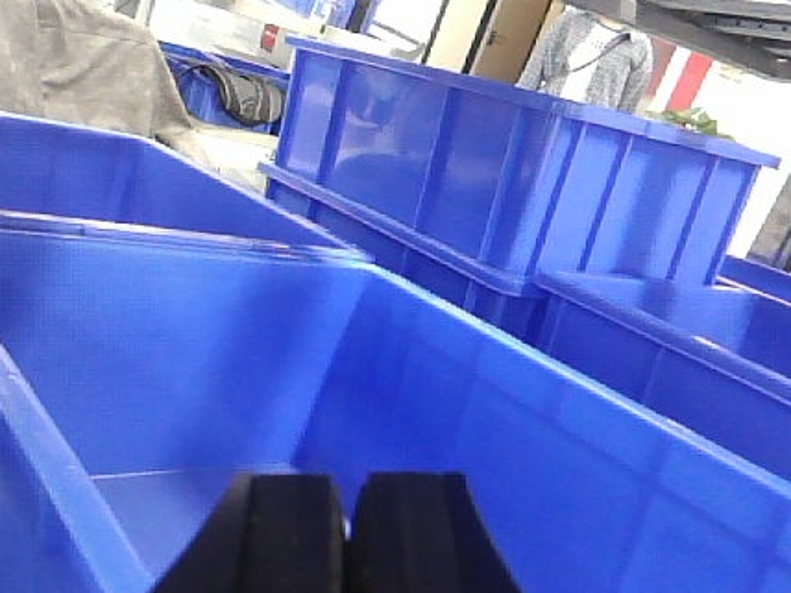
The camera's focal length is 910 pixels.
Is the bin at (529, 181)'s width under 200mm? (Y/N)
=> Y
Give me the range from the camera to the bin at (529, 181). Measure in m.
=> Its depth is about 0.796m.
